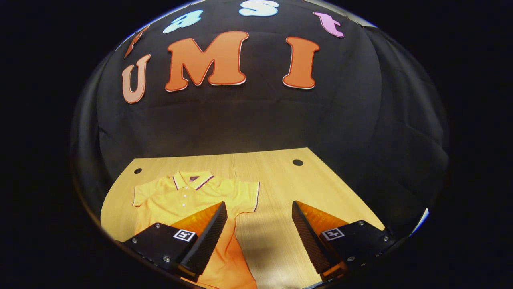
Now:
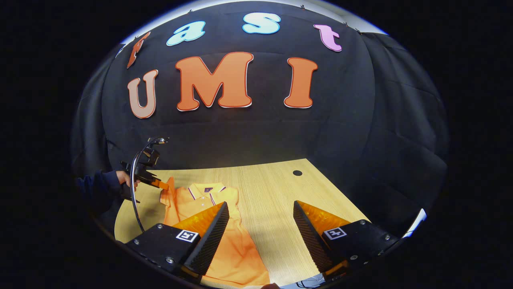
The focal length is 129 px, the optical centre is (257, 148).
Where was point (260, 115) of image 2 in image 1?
[256, 94]
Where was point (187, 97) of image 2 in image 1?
[176, 77]
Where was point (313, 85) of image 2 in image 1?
[315, 65]
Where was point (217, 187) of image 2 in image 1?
[203, 176]
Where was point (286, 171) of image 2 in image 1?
[285, 161]
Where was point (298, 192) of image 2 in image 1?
[298, 184]
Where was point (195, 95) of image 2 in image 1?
[184, 74]
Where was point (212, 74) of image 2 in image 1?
[203, 52]
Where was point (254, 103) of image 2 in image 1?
[248, 80]
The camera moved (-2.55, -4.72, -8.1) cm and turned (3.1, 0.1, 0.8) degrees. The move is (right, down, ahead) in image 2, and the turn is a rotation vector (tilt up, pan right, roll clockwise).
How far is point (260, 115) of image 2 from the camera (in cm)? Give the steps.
Match in image 1: (256, 94)
Lens distortion: too large to triangulate
Estimated depth: about 57.6 cm
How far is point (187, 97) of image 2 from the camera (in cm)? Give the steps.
Match in image 1: (176, 77)
Lens distortion: too large to triangulate
Estimated depth: about 46.7 cm
